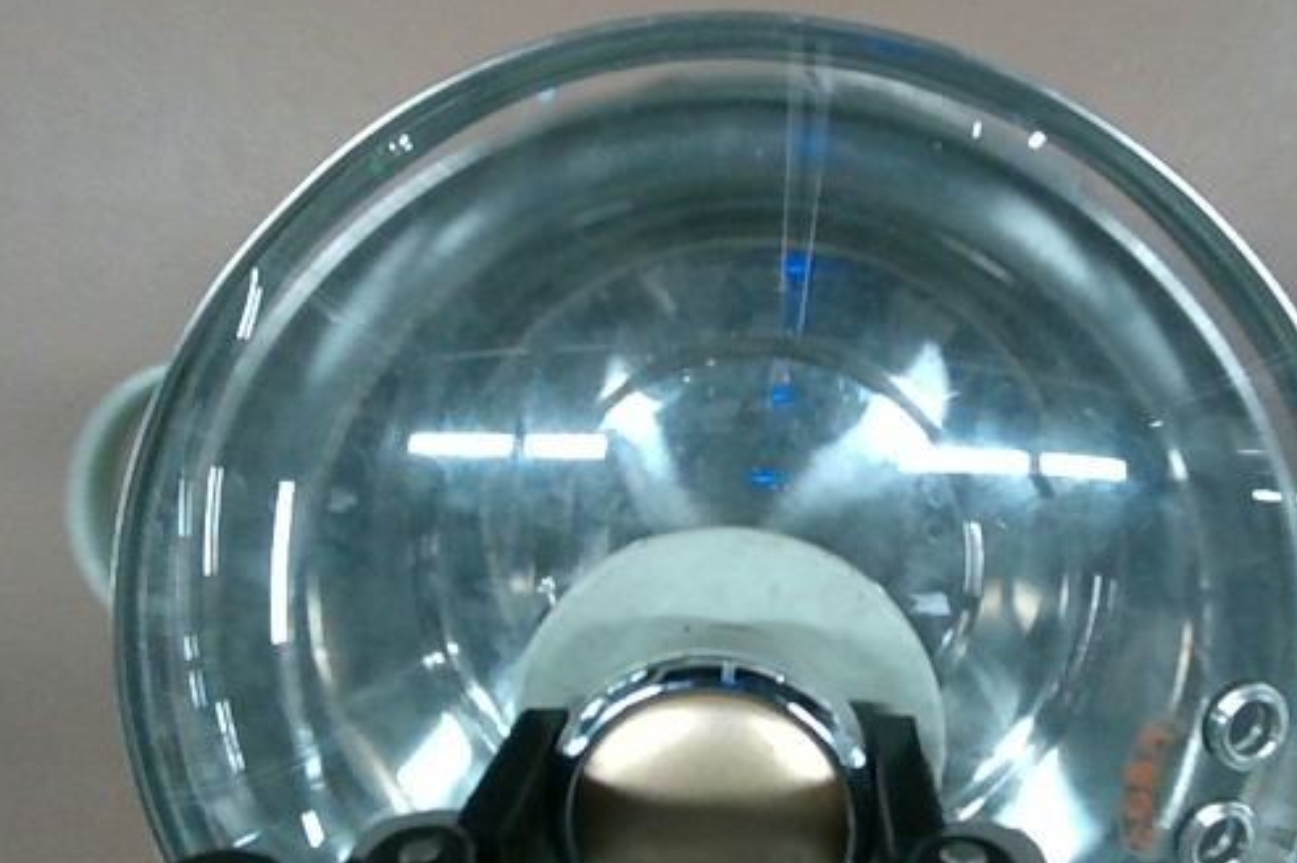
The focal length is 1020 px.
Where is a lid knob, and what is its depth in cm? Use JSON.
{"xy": [719, 811], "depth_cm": 14.1}
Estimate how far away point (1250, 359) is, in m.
0.198
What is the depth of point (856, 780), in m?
0.140
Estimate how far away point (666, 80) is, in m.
0.196
